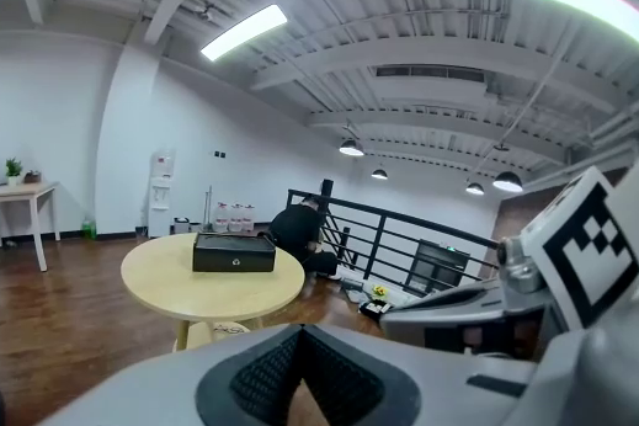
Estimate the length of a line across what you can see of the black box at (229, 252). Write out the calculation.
Real size ~ 23.4 cm
Edges: (194, 252), (275, 254)
Apparent size = sqrt((275 - 194)**2 + (254 - 252)**2) = 81 px
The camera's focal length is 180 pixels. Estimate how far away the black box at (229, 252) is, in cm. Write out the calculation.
Distance from the camera = focal length * real size / apparent size = 180 * 23.4 / 81 = 52.0 cm
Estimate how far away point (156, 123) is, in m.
2.01
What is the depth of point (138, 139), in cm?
184.6
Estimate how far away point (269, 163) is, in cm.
378.5
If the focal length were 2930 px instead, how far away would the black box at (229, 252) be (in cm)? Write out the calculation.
Distance from the camera = focal length * real size / apparent size = 2930 * 23.4 / 81 = 846.4 cm
